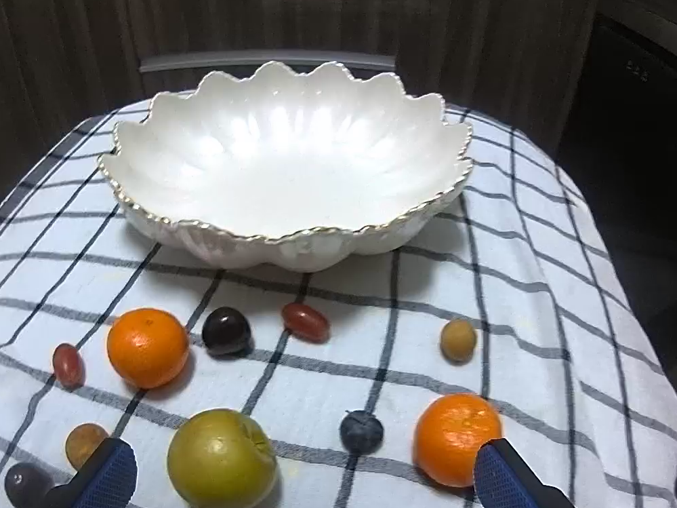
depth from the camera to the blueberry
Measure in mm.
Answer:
About 193 millimetres.
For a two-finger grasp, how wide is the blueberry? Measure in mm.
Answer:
About 22 millimetres.
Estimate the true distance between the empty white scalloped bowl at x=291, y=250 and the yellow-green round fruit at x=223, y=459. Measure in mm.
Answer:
About 111 millimetres.
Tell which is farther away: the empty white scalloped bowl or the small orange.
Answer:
The empty white scalloped bowl.
